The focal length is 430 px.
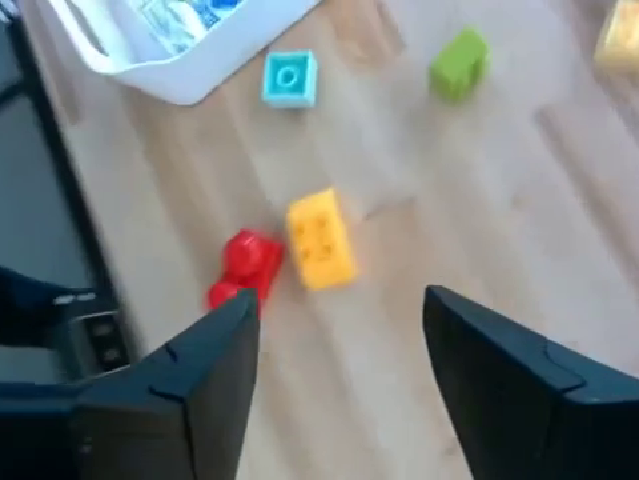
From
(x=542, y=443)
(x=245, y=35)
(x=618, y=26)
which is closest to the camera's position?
(x=542, y=443)

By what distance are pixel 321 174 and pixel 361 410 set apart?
16.0cm

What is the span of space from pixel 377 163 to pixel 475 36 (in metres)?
0.094

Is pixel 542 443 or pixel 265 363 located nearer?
pixel 542 443

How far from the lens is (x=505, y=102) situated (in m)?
0.278

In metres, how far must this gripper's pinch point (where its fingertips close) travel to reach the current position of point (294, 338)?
0.198

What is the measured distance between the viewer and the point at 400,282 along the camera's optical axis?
0.937 ft

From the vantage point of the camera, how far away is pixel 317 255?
0.280 meters

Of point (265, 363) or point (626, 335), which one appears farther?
point (265, 363)

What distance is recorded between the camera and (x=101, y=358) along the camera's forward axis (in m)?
0.288

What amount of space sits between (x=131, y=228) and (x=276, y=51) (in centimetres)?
17.5

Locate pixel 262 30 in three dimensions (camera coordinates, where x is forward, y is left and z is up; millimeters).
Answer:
(303, 40, 147)

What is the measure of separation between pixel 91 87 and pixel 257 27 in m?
0.160

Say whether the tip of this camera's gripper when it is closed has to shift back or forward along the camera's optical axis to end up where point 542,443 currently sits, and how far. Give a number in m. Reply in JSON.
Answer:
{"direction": "back", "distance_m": 0.046}

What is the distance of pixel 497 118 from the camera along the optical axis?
0.278 metres

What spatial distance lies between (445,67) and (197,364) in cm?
24.4

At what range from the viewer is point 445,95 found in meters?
0.281

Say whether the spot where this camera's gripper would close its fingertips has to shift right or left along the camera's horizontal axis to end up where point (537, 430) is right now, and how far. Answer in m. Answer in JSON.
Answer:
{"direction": "right", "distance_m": 0.024}

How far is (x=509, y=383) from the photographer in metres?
0.071

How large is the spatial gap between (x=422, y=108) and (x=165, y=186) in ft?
0.646

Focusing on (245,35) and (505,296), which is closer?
(505,296)

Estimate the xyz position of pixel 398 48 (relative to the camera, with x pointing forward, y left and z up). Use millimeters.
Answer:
(297, -54, 131)

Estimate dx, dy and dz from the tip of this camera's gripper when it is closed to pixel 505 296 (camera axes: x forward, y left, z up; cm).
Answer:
(16.1, -10.6, -1.7)

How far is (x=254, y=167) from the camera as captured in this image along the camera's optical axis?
0.315 meters

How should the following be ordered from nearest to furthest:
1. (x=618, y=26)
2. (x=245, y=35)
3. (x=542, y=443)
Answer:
(x=542, y=443)
(x=618, y=26)
(x=245, y=35)

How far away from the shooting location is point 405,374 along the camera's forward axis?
28.1 cm

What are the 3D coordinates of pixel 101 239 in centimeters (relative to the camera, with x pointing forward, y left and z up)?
(34.1, 17.4, 0.1)
